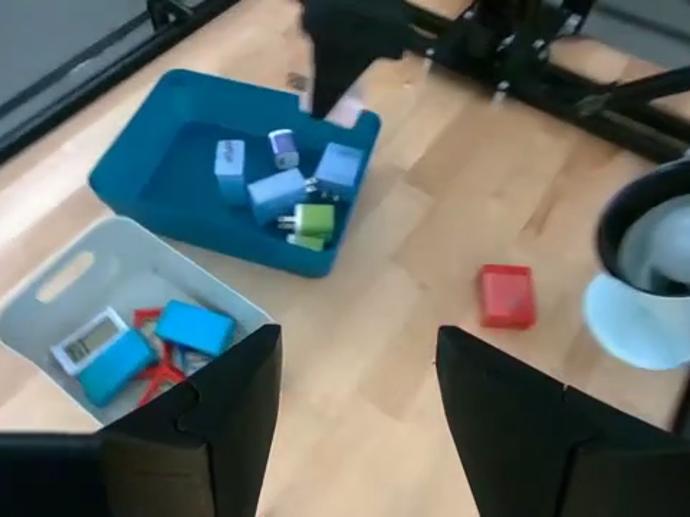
Input: Give me the range from the camera to the spot at 454,295. Roughly is fine.
Output: 0.47m.
Input: Depth check: which is nearer the camera, the spot at 160,290 or the spot at 601,410?
Output: The spot at 601,410.
Input: What's the distance from my viewpoint to the blue block near 193,326? Roughly is fine.
Output: 0.40m.
Input: Distance, the spot at 160,290 to the blue block near 193,326? Roughly is fine.
Output: 0.07m.
Input: which one closer to camera, the spot at 650,420 or the spot at 43,151?
Output: The spot at 650,420.
Input: Please identify which of the spot at 120,422 and the spot at 94,272 is nearest the camera.
Output: The spot at 120,422.
Input: how far the spot at 43,151 from the spot at 94,272
Roughly is fine.
Output: 0.24m.
